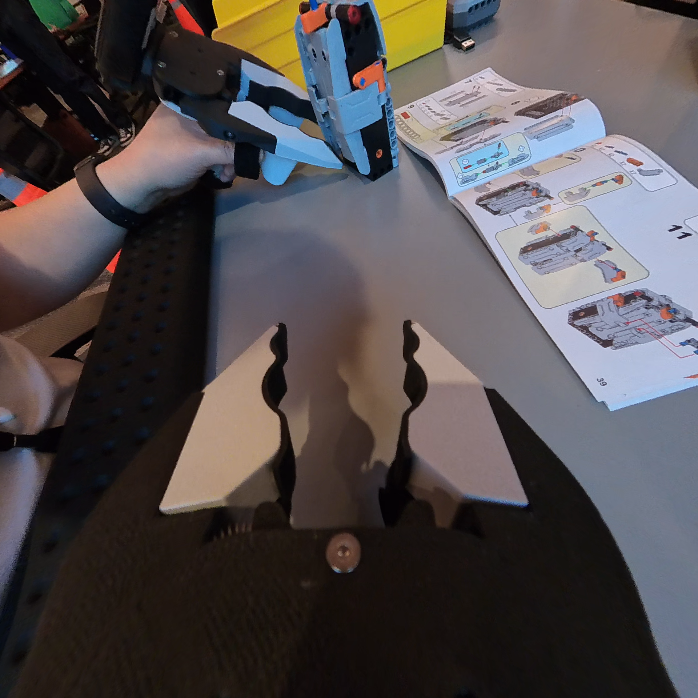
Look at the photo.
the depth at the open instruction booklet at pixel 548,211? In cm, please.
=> 19.8 cm
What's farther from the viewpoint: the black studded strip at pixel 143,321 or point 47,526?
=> the black studded strip at pixel 143,321
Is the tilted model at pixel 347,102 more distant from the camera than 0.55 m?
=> no
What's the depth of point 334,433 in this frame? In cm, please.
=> 16.9 cm
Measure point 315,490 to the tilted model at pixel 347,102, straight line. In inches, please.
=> 10.7 in
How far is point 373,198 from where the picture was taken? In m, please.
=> 0.266 m
